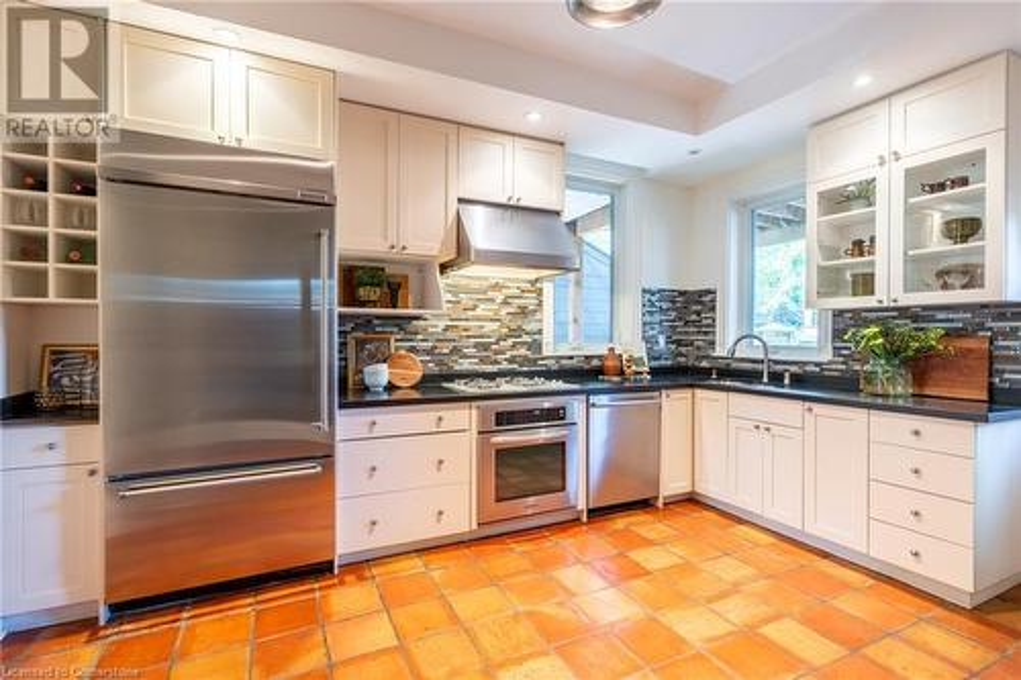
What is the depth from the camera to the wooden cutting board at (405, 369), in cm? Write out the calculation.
Edges: (404, 350), (404, 389)
Real size across the view ≈ 24.2 cm
Apparent size = 389 - 350 = 39 px
Focal length ≈ 500 px
Depth = focal length × real size / apparent size = 500 × 24.2 / 39 = 310.3 cm
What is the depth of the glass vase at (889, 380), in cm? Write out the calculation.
Edges: (859, 376), (912, 381)
Real size across the view ≈ 29.8 cm
Apparent size = √((912 - 859)² + (381 - 376)²) = 53 px
Depth = focal length × real size / apparent size = 500 × 29.8 / 53 = 281.1 cm
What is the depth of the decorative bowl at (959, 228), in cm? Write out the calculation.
Edges: (940, 232), (982, 228)
Real size across the view ≈ 20.8 cm
Apparent size = √((982 - 940)² + (232 - 228)²) = 42 px
Depth = focal length × real size / apparent size = 500 × 20.8 / 42 = 247.6 cm
